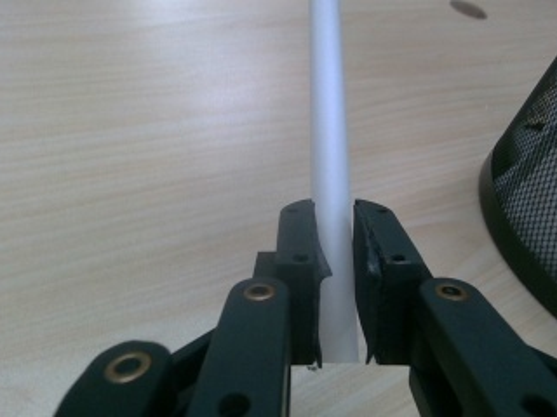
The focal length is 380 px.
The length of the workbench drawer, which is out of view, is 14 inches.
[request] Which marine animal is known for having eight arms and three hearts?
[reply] The octopus.
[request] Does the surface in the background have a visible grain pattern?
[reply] Yes, it does.
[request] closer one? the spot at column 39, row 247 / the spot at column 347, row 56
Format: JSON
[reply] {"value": "spot at column 39, row 247"}
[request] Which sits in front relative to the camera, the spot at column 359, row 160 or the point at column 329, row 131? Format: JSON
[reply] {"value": "point at column 329, row 131"}
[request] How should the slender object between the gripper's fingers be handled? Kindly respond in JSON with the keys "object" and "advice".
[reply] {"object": "slender white rod", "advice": "Close the fingers gently and evenly on either side, then lift slowly so that the rod does not tilt or slip."}
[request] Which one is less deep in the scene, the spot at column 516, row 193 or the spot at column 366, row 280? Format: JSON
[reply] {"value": "spot at column 366, row 280"}
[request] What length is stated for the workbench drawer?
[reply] The stated length of the workbench drawer is 14 inches.
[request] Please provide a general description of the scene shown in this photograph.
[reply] A dark two-fingered gripper is positioned around a slender white rod above a pale surface with a wood-grain pattern. Part of a dark mesh object is visible at the right edge of the view.
